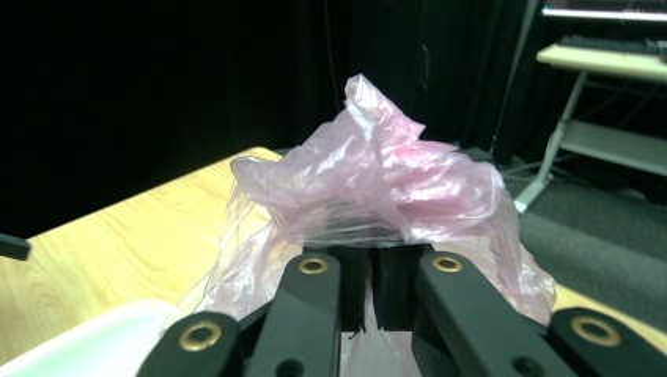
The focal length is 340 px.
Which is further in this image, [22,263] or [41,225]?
[41,225]

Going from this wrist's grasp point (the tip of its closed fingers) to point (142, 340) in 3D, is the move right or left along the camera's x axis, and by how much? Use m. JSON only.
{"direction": "left", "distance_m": 0.147}

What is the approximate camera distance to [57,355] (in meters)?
0.217

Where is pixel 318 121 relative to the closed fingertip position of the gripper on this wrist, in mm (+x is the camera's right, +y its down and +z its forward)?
(-78, -355, 1630)

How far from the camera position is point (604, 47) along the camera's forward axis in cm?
144.7

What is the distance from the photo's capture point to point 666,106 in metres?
1.508

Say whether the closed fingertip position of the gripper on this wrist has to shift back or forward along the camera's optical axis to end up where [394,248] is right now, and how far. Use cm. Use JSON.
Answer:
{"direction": "back", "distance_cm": 2.9}

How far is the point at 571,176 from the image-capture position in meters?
1.900

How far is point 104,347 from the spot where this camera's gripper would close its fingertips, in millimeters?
227

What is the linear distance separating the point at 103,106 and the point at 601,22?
2.088 metres

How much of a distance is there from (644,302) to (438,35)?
1351mm

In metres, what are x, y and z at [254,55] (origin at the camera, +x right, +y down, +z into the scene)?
(-0.342, -0.588, 1.492)

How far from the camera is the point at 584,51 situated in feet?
4.739

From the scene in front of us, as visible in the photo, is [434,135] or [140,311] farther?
[434,135]

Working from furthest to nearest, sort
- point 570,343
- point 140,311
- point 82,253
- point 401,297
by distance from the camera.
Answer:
point 82,253 > point 140,311 > point 401,297 > point 570,343

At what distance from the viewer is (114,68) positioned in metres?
1.111

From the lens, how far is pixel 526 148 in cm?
200.0

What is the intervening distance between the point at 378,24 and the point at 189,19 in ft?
2.493

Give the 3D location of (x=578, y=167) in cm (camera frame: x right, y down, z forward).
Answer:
(137.3, -12.5, 189.1)

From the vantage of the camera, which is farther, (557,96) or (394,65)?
(557,96)

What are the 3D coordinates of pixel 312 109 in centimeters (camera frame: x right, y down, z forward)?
(-9.8, -39.7, 168.3)

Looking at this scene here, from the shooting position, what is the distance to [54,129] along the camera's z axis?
3.436ft

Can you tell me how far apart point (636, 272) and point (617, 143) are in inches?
24.29

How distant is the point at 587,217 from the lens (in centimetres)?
162.9

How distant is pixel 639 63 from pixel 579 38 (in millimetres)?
338

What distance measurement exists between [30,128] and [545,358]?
4.405ft

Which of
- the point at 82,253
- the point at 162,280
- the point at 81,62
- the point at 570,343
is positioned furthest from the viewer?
the point at 81,62
